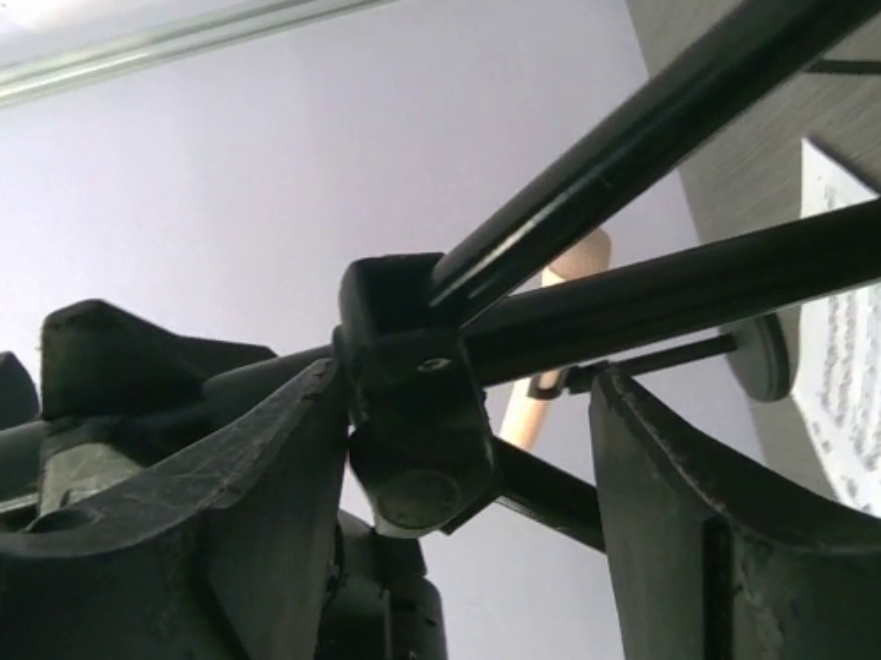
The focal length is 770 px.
<question>Which direction should the gripper move sideways to give the tripod legs near column 804, row 9 a wide berth?</question>
<answer>left</answer>
<question>In terms of the image's left and right, which way does the leg hinge block near column 406, row 373 go to reach the tripod legs near column 804, row 9?</question>
<answer>right</answer>
<question>Where is the tripod legs near column 804, row 9 vertically in the frame compared to the leg hinge block near column 406, row 373, up or down?</question>
<answer>up</answer>
